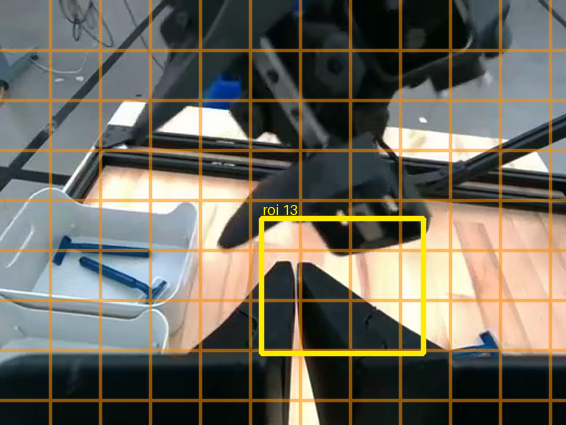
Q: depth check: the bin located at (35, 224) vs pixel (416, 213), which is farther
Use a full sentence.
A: Ranking the bin located at (35, 224) and pixel (416, 213) by depth, the farther comes out as the bin located at (35, 224).
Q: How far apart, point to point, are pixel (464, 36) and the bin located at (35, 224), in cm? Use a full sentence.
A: The 3D distance between pixel (464, 36) and the bin located at (35, 224) comes to 44.9 cm.
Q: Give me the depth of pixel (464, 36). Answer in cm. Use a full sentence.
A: From the lens, pixel (464, 36) is about 14.9 cm away.
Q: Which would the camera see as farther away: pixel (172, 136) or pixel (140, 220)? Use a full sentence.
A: Depth comparison of pixel (172, 136) and pixel (140, 220): the farther is pixel (172, 136).
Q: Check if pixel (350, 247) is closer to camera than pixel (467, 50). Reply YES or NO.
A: NO
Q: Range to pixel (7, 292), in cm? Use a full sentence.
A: In camera coordinates, pixel (7, 292) has a depth of 33.1 cm.
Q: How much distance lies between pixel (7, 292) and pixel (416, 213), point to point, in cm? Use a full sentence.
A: As the crow flies, pixel (7, 292) to pixel (416, 213) is 35.4 cm.
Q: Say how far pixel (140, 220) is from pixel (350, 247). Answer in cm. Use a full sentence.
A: Taking depth into account, pixel (140, 220) and pixel (350, 247) are 31.8 cm apart.
